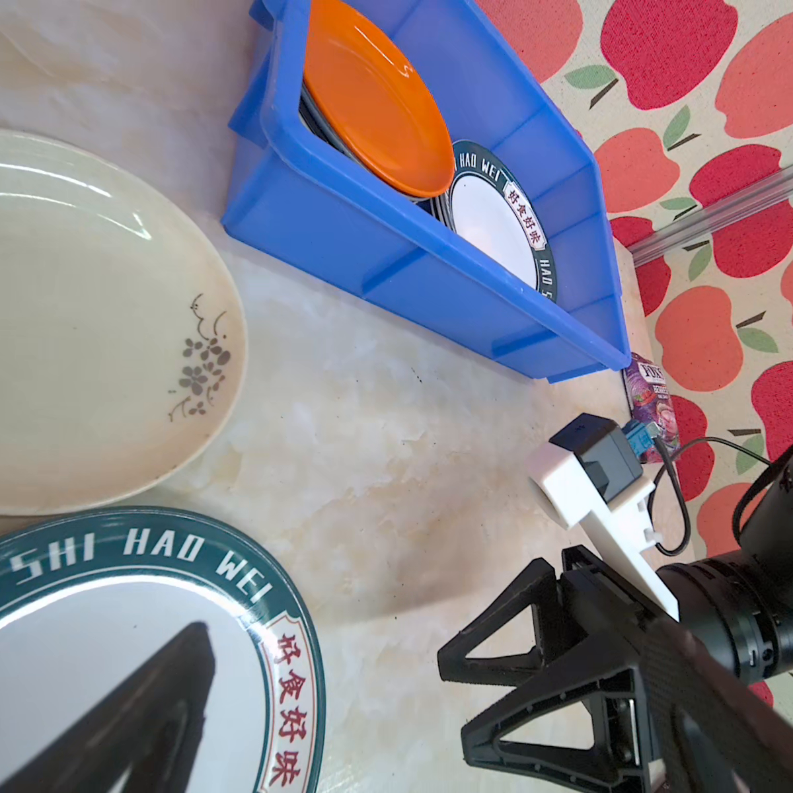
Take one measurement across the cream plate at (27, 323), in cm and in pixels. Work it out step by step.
True span ≈ 14.8 cm
Edges: (25, 134), (25, 513)
Span in the image = 513 − 134 = 379 px
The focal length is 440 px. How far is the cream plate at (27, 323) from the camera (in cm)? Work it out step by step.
Distance = focal length × true span / span in the image = 440 × 14.8 / 379 = 17.2 cm
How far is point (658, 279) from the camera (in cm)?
88.5
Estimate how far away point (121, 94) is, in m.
0.241
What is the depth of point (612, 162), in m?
0.711
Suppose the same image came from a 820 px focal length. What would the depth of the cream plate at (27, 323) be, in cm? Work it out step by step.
Distance = focal length × true span / span in the image = 820 × 14.8 / 379 = 32.0 cm
